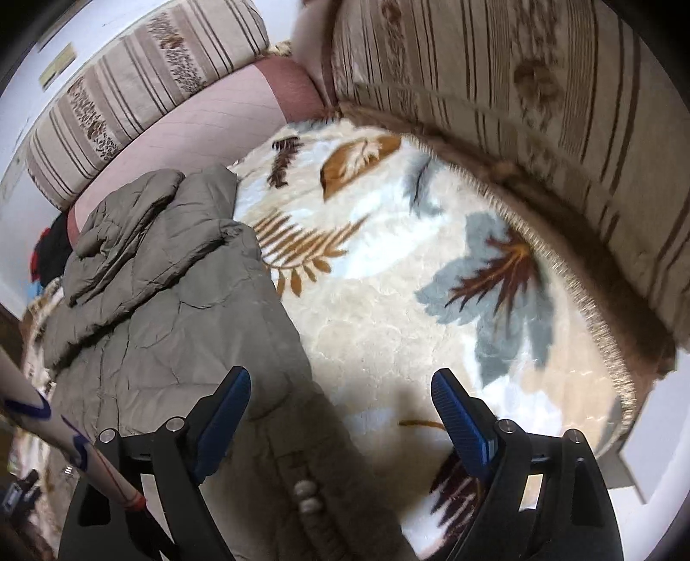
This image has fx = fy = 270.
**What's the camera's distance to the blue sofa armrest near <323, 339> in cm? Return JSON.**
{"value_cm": null}

**Find the jacket. Give the pixel, then the depth in cm. Return JSON.**
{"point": [164, 294], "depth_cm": 24.5}

**Distance between the striped armrest near <538, 129> and the surface at <351, 308> please
Use cm. Return JSON.**
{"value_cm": 23.2}

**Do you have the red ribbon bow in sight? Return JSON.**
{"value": false}

